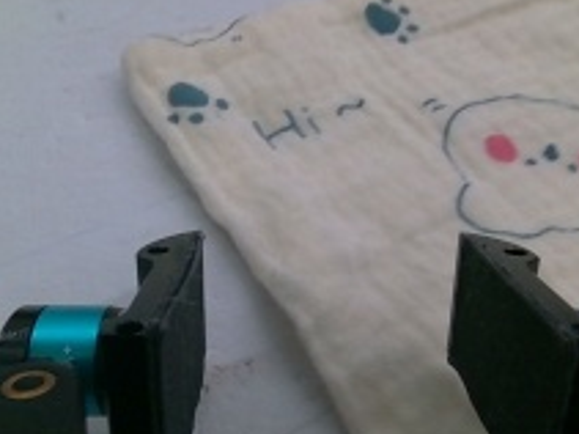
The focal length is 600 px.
(1) I'm trying to tell which is farther from the camera, the surface at (429, 325) or the surface at (198, 182).
Solution: The surface at (198, 182).
(2) So how far away from us is the surface at (4, 278) in this picture?
Solution: About 118 mm.
(3) Estimate depth: the surface at (484, 15).
Solution: About 187 mm.
(4) how far away is the surface at (566, 70) from the camera in this shot
Solution: About 174 mm.
(5) The surface at (294, 160) is how far from the camera?
Solution: About 144 mm.
(6) Camera distance of the surface at (445, 130)?
Solution: About 155 mm.
(7) What is the direct line distance between the surface at (566, 70) and the surface at (484, 15)?
Solution: About 30 mm.
